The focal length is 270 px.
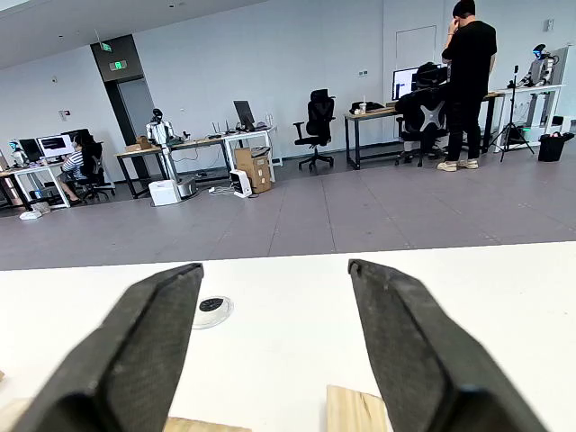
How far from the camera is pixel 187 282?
8.6cm

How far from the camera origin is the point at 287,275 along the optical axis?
372mm

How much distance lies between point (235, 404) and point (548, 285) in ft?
1.099

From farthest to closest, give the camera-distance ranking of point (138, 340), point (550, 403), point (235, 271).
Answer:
point (235, 271)
point (550, 403)
point (138, 340)

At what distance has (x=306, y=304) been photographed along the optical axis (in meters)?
0.316

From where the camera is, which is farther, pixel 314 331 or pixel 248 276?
pixel 248 276

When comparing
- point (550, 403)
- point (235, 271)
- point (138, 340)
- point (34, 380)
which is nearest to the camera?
point (138, 340)

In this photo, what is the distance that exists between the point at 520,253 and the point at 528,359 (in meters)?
0.172

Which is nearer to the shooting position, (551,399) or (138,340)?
(138,340)

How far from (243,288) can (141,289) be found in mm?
297

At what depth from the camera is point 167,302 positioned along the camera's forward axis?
0.242ft

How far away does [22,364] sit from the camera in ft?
0.978

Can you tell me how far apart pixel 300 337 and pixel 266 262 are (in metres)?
0.155

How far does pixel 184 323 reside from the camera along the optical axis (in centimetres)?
8.3

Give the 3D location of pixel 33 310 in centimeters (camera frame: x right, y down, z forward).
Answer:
(-36.0, 10.0, 39.1)

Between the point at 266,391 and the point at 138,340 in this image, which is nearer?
the point at 138,340

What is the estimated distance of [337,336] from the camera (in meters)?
0.269

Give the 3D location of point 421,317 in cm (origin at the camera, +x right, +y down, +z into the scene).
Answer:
(3.1, 1.7, 6.2)

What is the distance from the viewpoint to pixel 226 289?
0.367m

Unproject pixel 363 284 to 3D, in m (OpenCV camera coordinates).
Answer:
(0.025, 0.014, 0.087)

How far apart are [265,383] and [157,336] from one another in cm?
19.5

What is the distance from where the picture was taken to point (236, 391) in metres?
0.232

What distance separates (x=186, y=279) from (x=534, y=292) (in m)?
0.352
